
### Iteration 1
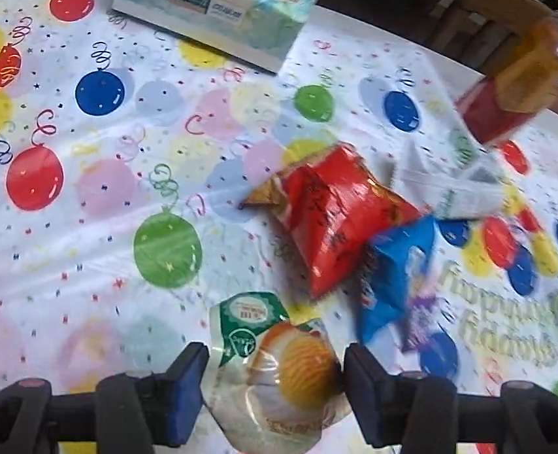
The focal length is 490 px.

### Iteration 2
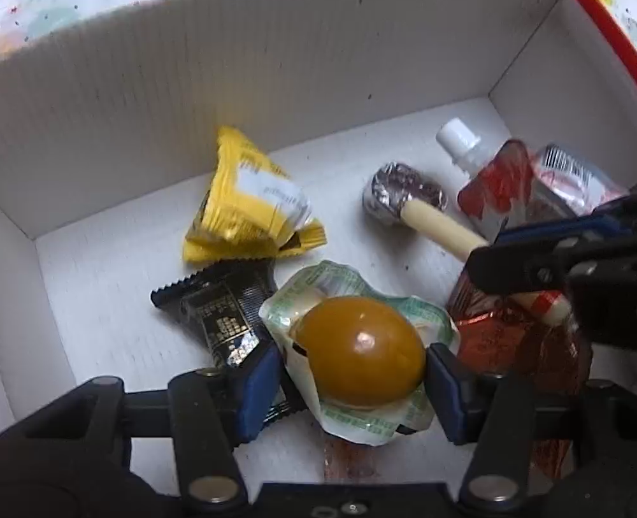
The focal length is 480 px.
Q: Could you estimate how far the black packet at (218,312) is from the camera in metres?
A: 0.176 metres
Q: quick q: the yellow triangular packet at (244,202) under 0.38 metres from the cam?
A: yes
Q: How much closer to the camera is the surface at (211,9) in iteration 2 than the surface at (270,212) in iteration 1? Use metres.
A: 0.211 metres
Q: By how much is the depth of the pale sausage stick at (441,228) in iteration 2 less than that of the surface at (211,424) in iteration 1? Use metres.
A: 0.076 metres
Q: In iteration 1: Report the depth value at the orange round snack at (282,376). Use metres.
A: 0.135 metres
